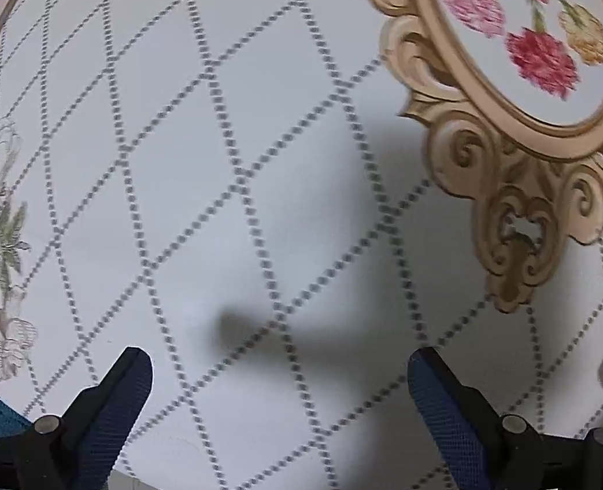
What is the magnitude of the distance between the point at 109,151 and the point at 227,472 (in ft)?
0.853

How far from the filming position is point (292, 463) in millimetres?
216

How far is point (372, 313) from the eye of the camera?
21.5 cm

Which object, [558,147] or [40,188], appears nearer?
[558,147]

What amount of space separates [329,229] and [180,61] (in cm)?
17.1

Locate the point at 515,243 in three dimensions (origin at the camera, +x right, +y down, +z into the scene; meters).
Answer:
(0.145, -0.002, 0.208)

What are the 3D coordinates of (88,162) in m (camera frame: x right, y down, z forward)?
(-0.167, -0.066, 0.237)

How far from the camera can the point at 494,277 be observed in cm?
20.8

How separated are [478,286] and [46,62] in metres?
0.422

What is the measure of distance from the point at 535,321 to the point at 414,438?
11.7cm

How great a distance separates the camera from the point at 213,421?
0.223 m

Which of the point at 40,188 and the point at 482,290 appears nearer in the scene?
the point at 482,290

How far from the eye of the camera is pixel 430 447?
207mm

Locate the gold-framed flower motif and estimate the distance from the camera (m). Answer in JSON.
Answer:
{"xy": [524, 49], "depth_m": 0.208}

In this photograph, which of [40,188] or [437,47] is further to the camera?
[40,188]

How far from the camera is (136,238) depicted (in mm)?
231

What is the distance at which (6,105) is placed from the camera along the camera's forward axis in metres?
0.251

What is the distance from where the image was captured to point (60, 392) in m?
0.236
